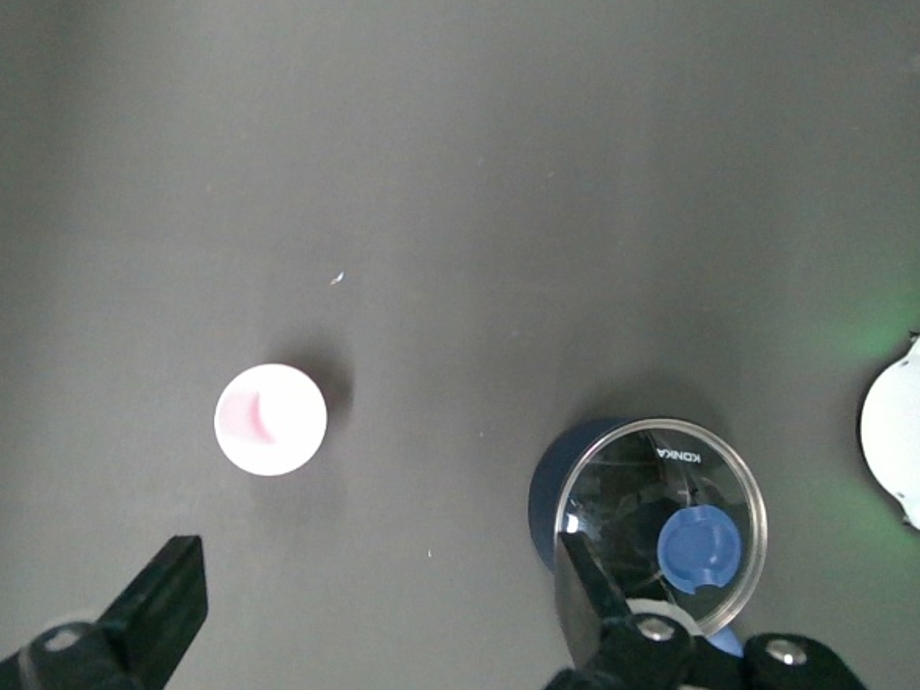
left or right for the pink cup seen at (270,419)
left
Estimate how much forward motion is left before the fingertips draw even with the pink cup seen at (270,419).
roughly 295 mm
